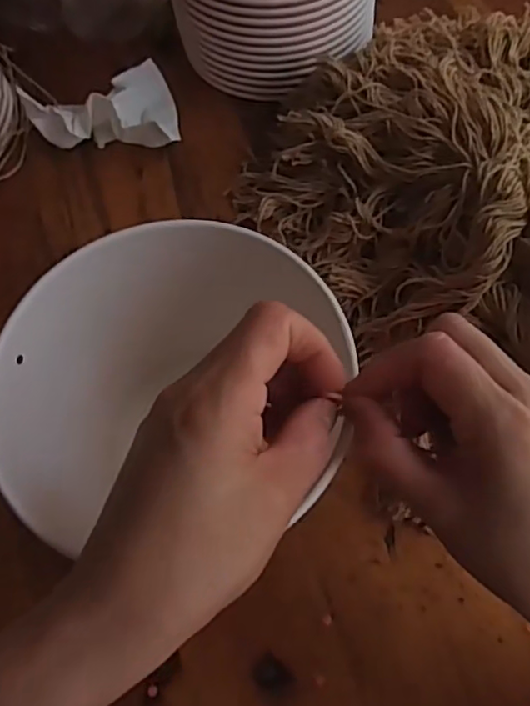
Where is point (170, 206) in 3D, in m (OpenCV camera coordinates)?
(-0.071, -0.112, 0.482)

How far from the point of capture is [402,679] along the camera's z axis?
0.350m

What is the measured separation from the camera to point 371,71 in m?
0.445

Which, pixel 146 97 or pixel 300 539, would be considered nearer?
pixel 300 539

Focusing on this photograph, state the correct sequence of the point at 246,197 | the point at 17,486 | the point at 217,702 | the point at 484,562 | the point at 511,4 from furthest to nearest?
the point at 511,4, the point at 246,197, the point at 217,702, the point at 17,486, the point at 484,562

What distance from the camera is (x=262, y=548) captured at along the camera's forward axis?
0.212 meters

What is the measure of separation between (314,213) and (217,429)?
0.287m

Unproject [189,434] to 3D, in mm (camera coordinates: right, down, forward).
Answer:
(-24, 26, 207)

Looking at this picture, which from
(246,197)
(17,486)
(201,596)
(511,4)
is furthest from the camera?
(511,4)

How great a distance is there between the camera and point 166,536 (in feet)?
0.648

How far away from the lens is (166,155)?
0.501 metres

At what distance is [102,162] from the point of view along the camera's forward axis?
50.2 cm

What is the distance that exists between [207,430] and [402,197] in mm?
283

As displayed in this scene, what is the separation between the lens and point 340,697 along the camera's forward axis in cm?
34.8

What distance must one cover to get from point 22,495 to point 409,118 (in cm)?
32.5

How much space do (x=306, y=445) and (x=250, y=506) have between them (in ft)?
0.121

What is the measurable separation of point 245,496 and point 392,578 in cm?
19.9

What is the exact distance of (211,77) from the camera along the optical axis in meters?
0.524

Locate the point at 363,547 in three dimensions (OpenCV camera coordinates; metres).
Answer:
(0.060, 0.116, 0.378)

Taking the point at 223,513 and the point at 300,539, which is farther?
the point at 300,539

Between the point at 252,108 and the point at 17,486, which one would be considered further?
the point at 252,108

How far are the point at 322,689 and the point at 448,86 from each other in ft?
1.241

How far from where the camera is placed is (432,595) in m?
0.363
